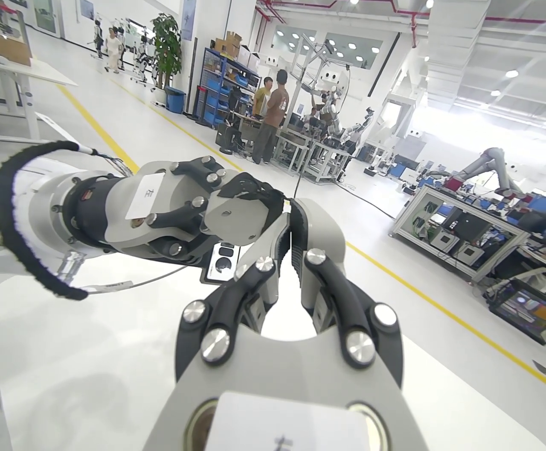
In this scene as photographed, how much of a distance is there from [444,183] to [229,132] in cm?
384.4

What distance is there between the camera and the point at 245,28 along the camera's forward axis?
4.479m

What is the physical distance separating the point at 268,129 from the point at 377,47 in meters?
4.543

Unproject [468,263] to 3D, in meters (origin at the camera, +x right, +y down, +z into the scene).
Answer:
(2.471, 0.720, 2.624)

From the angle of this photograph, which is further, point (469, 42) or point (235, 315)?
point (469, 42)

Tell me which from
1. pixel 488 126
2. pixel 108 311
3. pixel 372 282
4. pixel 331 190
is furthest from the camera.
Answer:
pixel 488 126

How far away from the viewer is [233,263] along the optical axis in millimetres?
225

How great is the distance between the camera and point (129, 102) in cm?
386.1

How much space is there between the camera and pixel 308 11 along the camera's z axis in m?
5.719

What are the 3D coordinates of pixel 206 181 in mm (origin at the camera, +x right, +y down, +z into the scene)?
(-60, -21, 138)

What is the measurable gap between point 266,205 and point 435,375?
0.669 m

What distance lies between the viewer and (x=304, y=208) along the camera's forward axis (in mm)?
107

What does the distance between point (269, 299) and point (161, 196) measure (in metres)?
0.107

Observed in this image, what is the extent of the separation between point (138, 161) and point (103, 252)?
2562mm

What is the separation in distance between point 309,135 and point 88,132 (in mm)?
3602

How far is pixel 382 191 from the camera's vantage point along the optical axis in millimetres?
5497

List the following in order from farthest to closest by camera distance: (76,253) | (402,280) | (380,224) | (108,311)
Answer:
(380,224), (402,280), (108,311), (76,253)

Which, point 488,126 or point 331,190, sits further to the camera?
point 488,126

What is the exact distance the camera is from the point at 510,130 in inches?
186.86

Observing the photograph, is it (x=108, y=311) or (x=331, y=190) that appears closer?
(x=108, y=311)

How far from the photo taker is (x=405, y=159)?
6053mm

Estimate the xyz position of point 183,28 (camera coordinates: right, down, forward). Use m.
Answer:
(-2.319, -3.988, 4.168)

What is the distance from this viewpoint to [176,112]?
4673mm
